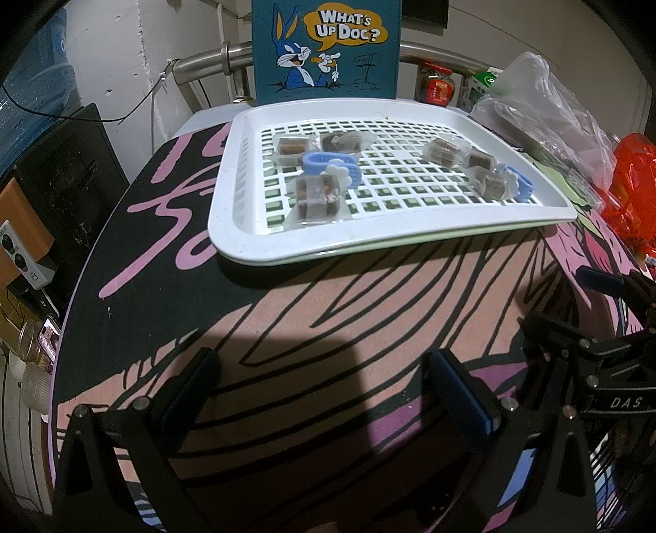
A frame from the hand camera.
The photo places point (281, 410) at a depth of 98 mm.
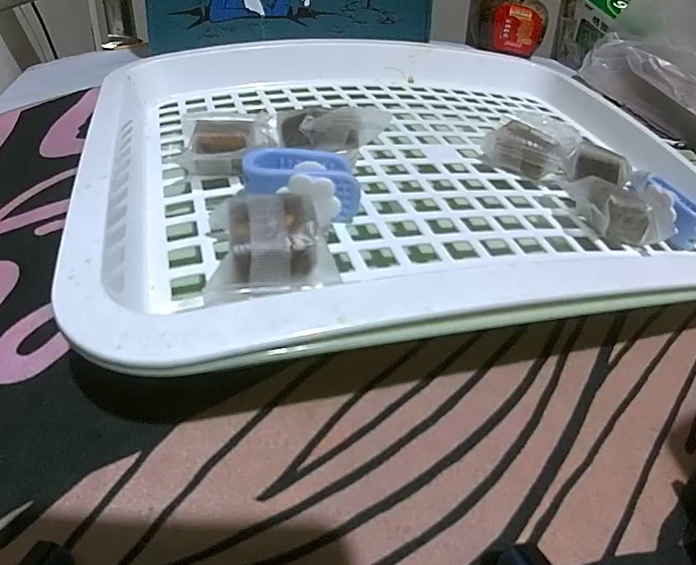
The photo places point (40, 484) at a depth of 107 mm.
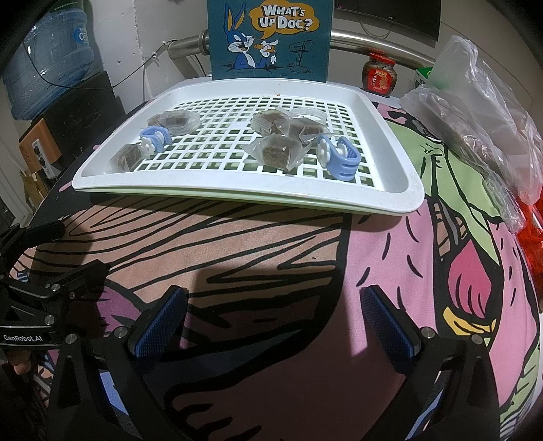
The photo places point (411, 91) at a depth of 260 mm.
